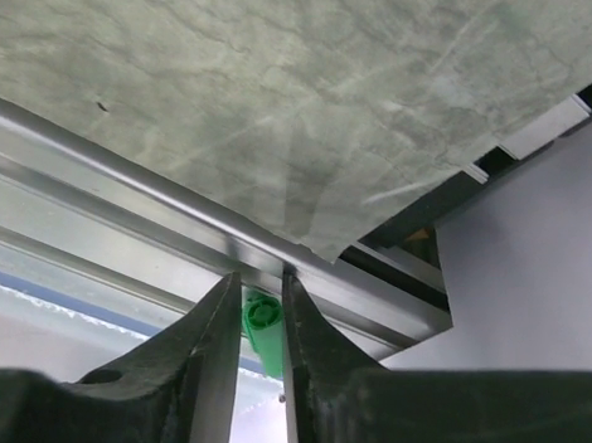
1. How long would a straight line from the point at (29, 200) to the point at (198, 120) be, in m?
0.054
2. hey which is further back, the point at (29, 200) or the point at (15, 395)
point at (29, 200)
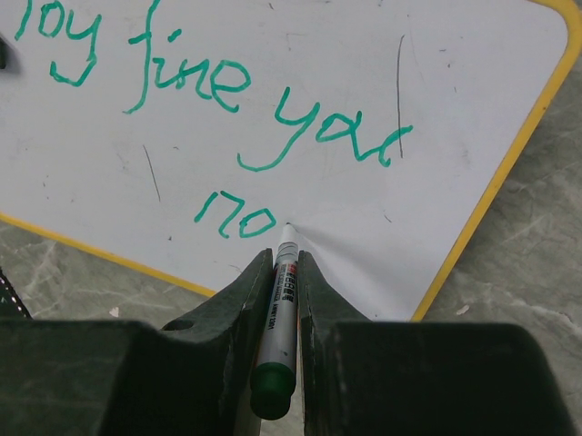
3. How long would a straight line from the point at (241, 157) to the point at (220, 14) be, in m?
0.070
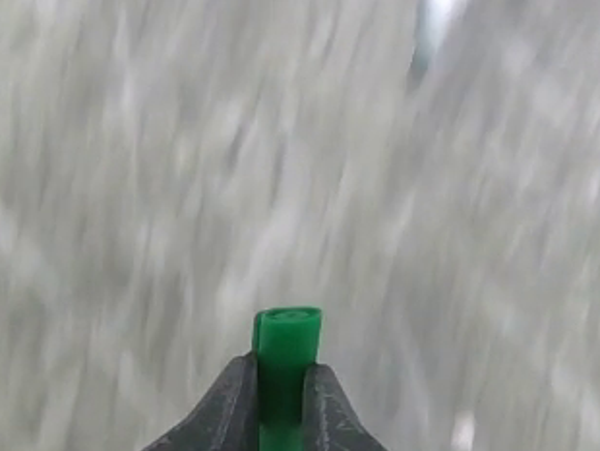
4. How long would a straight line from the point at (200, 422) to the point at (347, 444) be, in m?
0.022
